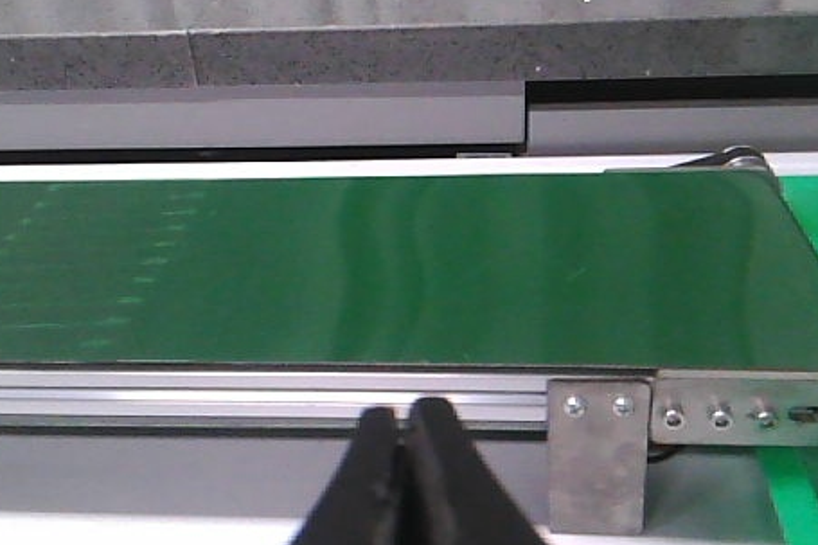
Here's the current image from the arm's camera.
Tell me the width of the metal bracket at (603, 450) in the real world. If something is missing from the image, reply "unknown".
Roughly 1.3 inches.
